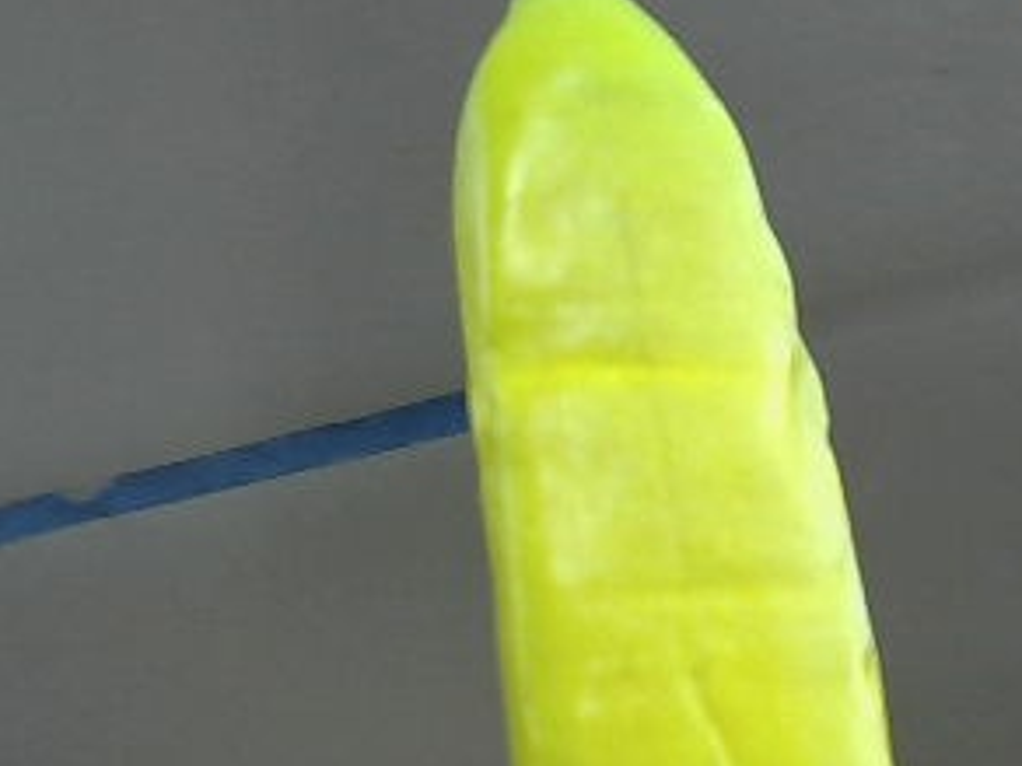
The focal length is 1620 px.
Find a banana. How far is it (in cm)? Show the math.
Location: (701, 760)
Endpoints: (501, 658), (862, 608)
Size in pixels = sqrt((862 - 501)^2 + (658 - 608)^2) = 364 px
Physical size ≈ 3.3 cm
Distance = focal length * physical size / size in pixels = 1620 * 3.3 / 364 = 14.7 cm
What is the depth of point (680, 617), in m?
0.14
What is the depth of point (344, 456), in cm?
39.8
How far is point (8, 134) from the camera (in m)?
0.44
